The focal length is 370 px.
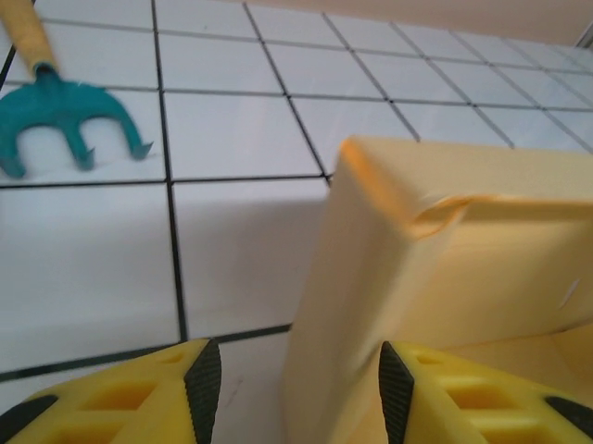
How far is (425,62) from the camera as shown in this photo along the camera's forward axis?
42.1 cm

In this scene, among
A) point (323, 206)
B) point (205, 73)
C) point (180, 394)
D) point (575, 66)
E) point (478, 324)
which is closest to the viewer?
point (180, 394)

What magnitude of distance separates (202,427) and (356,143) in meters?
0.075

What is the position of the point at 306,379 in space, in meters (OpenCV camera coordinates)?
(0.004, 0.052, 0.122)

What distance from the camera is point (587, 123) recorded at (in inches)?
15.95

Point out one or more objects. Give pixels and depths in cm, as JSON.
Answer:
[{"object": "teal rake", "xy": [56, 115], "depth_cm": 22.0}]

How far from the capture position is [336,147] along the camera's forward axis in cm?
27.1

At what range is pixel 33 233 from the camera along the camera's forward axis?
17.2 cm

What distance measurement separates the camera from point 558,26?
24.24 inches

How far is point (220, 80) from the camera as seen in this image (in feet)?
0.980

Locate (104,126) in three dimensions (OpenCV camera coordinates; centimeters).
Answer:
(-12.1, -6.2, 23.1)

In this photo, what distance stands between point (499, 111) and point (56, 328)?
41.6 cm

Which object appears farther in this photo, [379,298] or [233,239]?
[233,239]

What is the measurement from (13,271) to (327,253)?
0.471 ft

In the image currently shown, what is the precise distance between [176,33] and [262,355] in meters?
0.310

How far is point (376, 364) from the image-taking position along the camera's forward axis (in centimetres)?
9.7

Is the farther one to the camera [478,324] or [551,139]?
[551,139]

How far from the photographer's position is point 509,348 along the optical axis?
0.612ft
